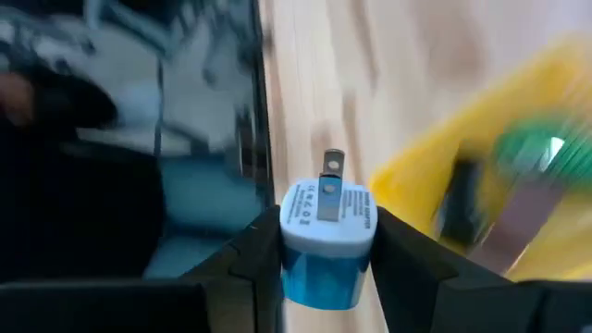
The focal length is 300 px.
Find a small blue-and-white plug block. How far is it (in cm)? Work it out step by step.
Pixel: (326, 242)
Edges: (280, 230), (376, 230)
Apparent size = 376 - 280 = 96 px
Real size: about 2.7 cm
Distance = focal length * real size / apparent size = 300 * 2.7 / 96 = 8.4 cm
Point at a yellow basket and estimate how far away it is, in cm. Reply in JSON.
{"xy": [481, 200], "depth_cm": 21.2}
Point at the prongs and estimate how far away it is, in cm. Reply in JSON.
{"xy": [330, 180], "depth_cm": 9.0}
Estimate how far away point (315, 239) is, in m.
0.08
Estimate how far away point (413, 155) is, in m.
0.23
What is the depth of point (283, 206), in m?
0.09
